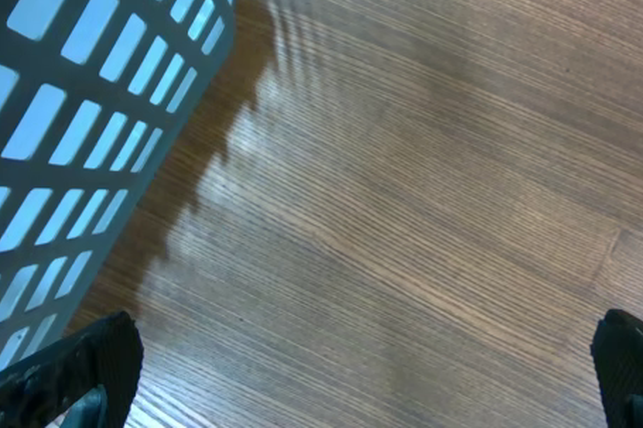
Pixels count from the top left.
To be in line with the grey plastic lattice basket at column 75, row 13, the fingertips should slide 9.0 centimeters to the left.
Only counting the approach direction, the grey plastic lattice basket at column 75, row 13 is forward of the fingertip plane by 7.6 centimeters.
